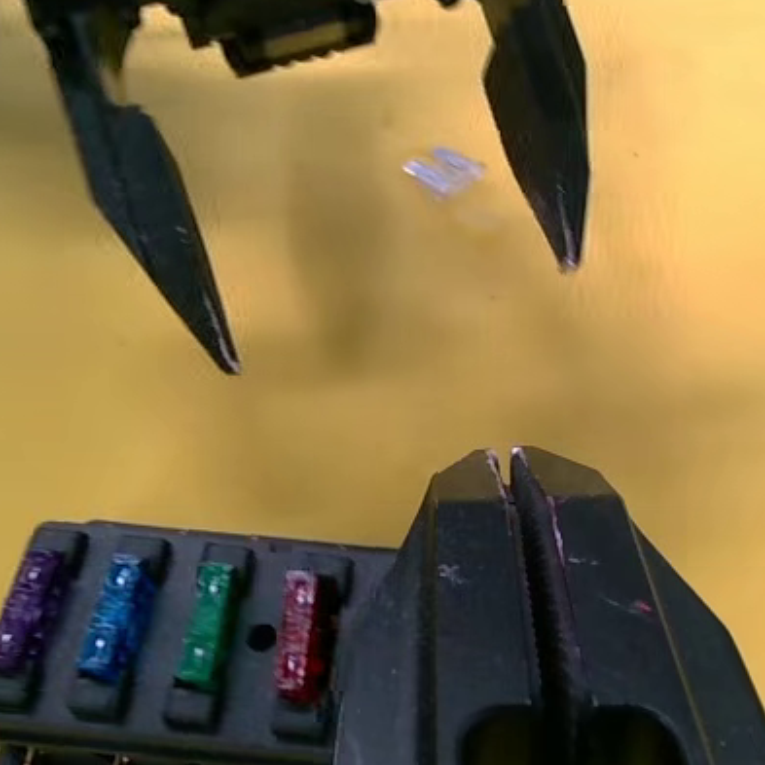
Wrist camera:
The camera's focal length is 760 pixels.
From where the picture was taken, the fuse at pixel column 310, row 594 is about 12.9 centimeters away.
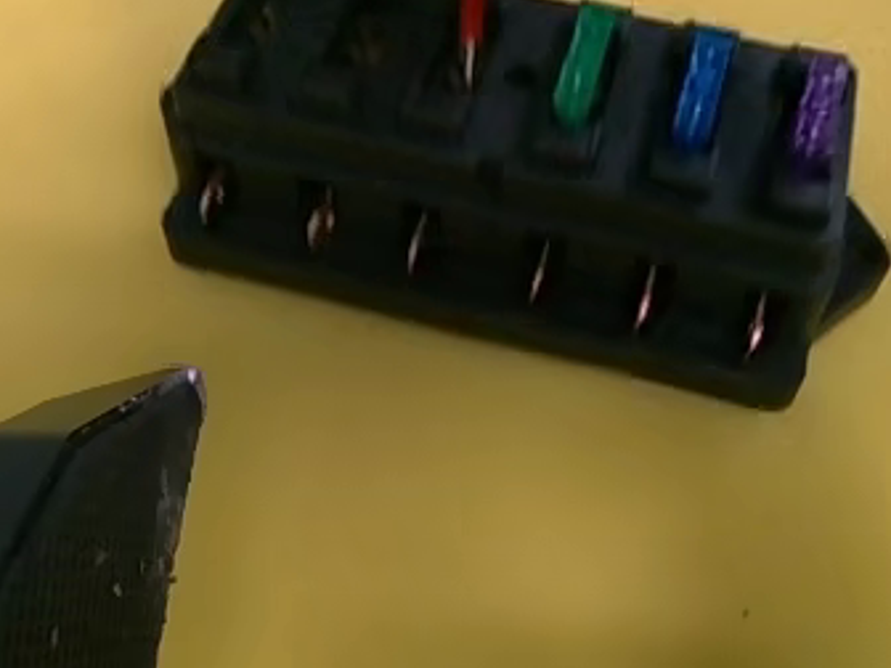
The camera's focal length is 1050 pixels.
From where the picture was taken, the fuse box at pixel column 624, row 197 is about 13.6 centimeters away.
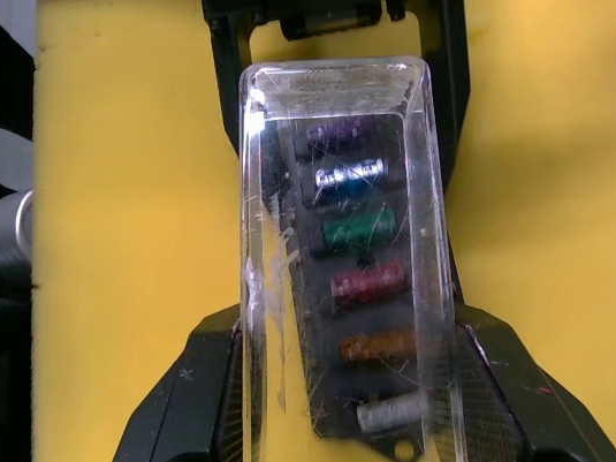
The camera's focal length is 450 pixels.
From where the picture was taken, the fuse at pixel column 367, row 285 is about 10.1 centimeters away.
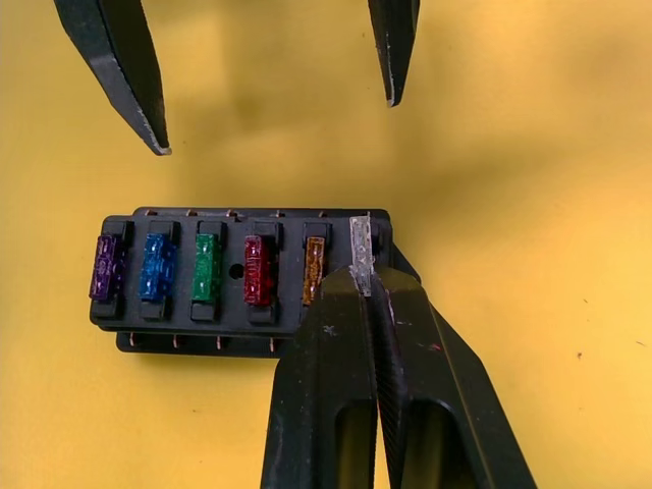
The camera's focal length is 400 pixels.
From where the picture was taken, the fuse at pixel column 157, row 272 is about 12.0 centimeters away.
